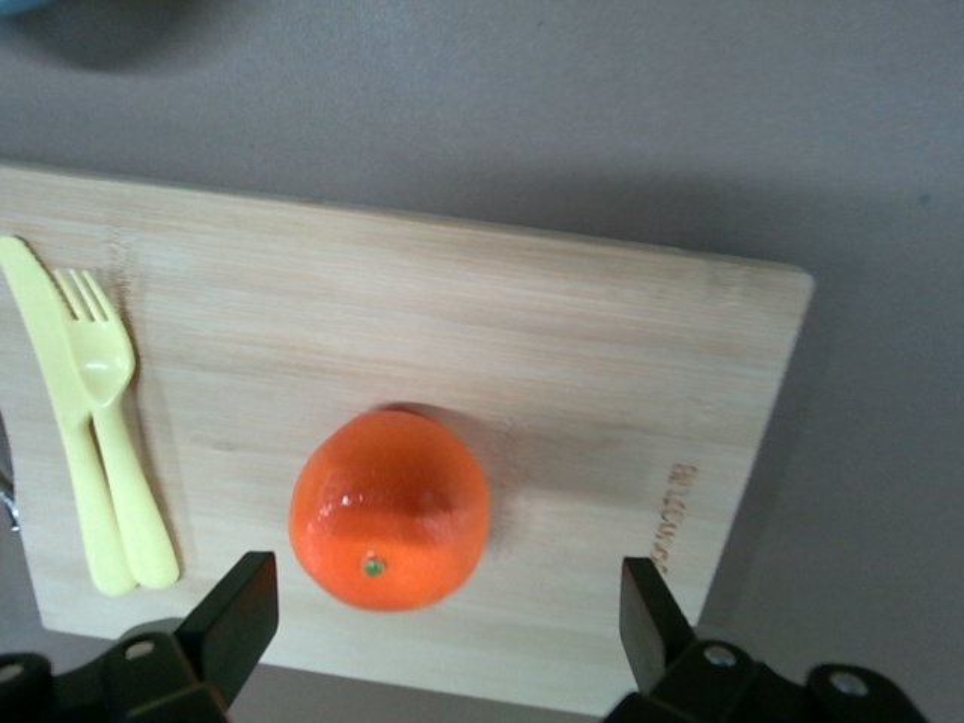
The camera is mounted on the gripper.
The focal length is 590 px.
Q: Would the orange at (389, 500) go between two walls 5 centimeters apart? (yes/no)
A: no
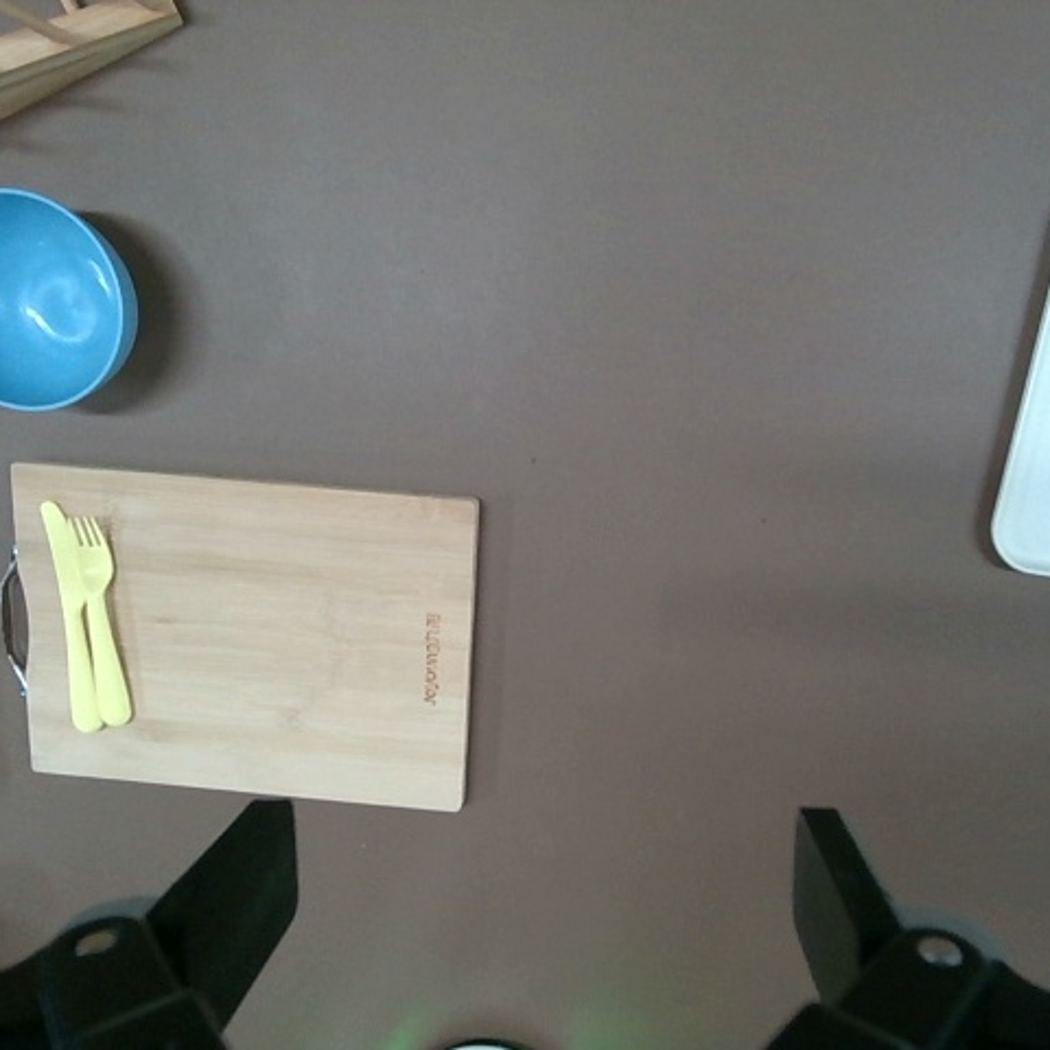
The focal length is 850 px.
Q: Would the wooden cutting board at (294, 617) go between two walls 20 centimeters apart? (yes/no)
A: no
